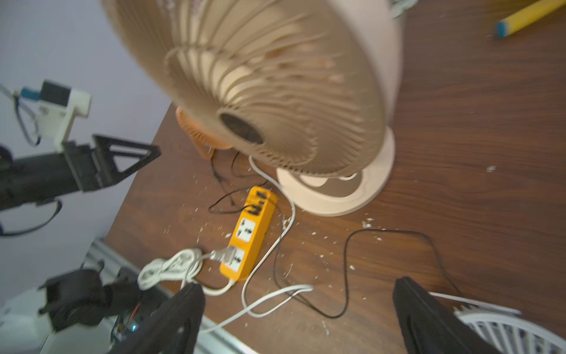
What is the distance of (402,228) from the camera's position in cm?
28.9

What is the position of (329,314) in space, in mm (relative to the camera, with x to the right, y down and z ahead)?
(60, 188, 292)

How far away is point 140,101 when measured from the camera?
0.66m

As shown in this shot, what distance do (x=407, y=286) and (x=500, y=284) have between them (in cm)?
25.6

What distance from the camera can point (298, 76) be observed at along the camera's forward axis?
115mm

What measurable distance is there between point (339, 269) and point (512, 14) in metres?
0.46

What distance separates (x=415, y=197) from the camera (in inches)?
11.58

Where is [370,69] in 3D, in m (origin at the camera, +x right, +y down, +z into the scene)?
(0.041, -0.051, 0.100)

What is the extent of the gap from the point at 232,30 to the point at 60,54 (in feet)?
2.37

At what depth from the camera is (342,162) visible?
0.18m

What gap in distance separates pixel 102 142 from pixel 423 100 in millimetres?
490

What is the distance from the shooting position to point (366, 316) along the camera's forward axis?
273 millimetres

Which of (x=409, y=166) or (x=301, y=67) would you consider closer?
(x=301, y=67)

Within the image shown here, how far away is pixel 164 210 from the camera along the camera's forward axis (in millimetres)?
527

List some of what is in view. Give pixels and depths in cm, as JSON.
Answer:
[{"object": "white plug", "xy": [225, 255], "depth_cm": 34.7}, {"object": "thin white lead", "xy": [301, 288], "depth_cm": 31.8}]

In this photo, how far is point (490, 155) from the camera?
0.27 meters

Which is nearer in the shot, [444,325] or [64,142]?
[444,325]

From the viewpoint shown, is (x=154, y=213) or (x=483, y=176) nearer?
(x=483, y=176)
